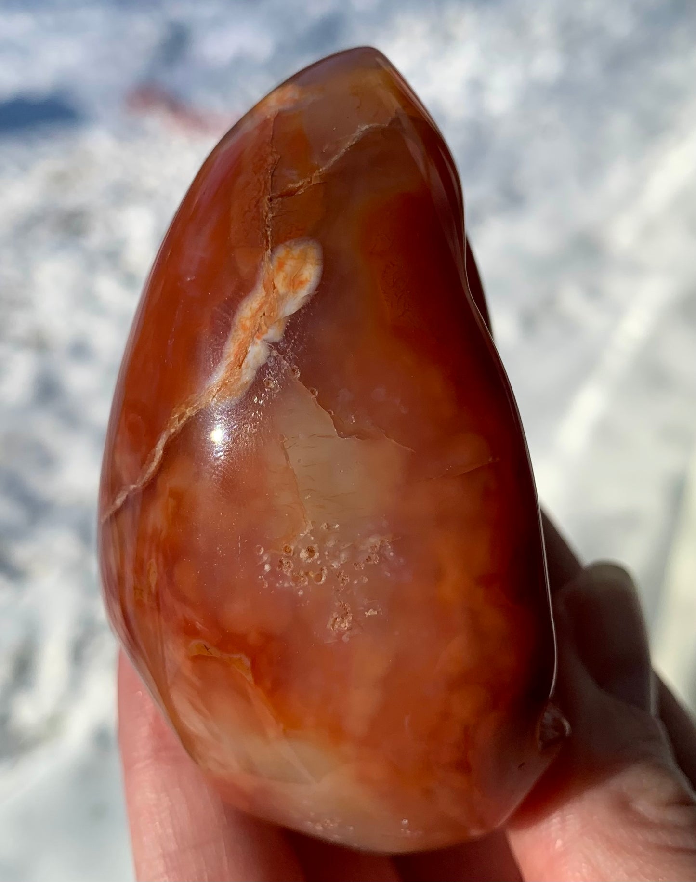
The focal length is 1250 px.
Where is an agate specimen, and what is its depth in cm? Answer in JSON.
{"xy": [328, 480], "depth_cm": 14.2}
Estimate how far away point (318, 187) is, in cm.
15.0
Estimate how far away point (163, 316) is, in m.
0.154
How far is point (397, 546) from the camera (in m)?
0.142
